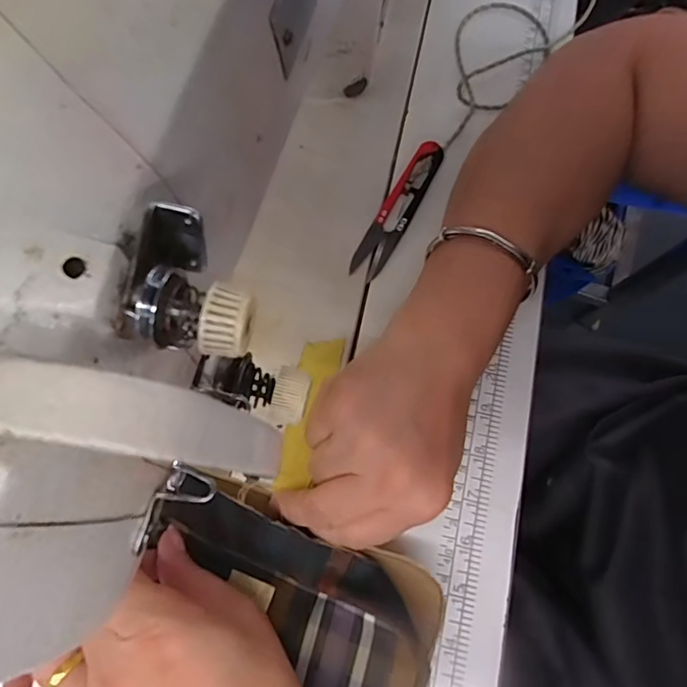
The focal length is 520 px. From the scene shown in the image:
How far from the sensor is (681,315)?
3.317 ft

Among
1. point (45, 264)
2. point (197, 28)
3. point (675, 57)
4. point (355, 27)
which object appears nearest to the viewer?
point (45, 264)

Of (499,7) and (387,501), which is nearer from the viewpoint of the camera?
(387,501)

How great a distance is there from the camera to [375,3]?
1.062ft

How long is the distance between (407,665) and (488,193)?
0.243m

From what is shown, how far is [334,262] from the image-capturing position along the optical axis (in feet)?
1.116

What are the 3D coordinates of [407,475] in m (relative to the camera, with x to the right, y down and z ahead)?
(0.028, 0.057, 0.229)

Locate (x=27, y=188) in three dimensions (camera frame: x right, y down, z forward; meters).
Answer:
(-0.061, -0.030, 0.099)

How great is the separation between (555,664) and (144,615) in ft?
0.912

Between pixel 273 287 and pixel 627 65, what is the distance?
235 mm

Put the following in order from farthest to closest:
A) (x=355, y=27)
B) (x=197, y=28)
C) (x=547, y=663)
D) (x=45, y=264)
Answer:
(x=547, y=663) → (x=355, y=27) → (x=197, y=28) → (x=45, y=264)

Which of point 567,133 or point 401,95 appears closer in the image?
point 567,133

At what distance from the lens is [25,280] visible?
9.5 cm

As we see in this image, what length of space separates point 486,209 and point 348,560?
0.653 feet

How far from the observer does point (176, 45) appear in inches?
4.55

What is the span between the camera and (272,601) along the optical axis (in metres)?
0.267

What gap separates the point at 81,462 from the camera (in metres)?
0.107

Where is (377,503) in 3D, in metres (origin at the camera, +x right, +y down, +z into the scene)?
(0.015, 0.071, 0.236)

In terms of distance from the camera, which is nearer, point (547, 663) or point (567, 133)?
point (567, 133)

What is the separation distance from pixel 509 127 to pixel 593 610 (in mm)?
326

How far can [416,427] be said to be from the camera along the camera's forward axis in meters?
0.242

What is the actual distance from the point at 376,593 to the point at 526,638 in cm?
15.7

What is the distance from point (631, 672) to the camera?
34.6 cm
